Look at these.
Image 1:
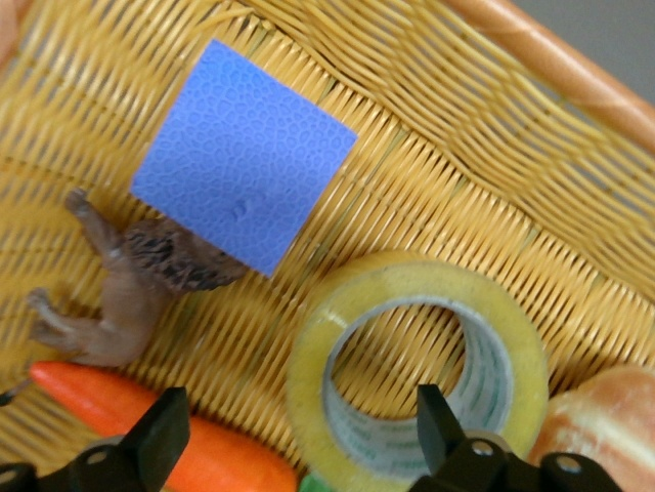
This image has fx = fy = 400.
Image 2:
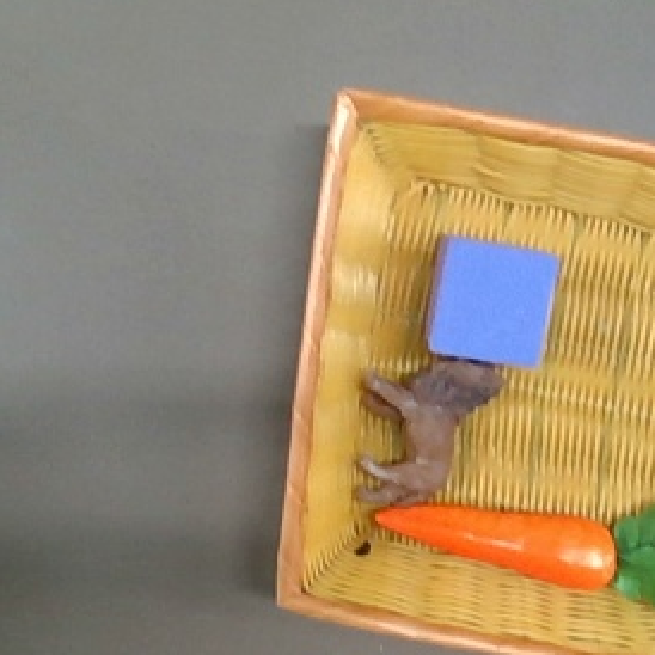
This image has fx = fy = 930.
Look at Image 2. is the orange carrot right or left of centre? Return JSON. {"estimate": "right"}
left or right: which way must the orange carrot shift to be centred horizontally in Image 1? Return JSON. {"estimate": "right"}
